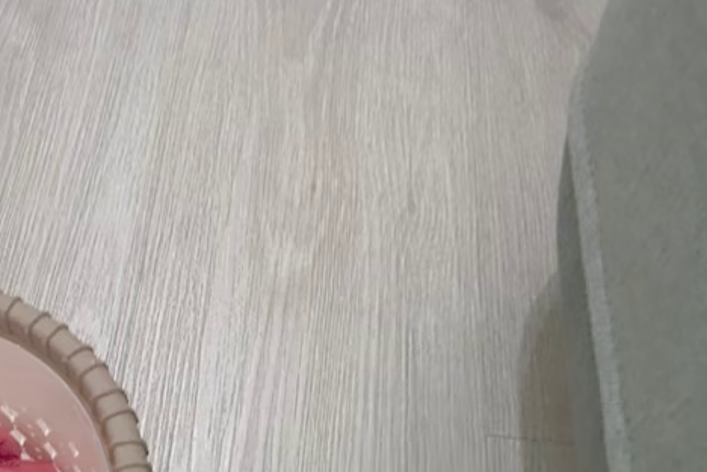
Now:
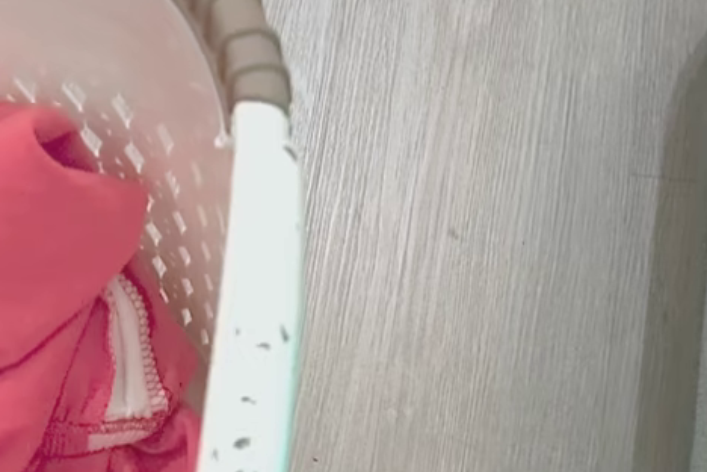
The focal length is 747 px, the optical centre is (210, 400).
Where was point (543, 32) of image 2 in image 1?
[369, 277]
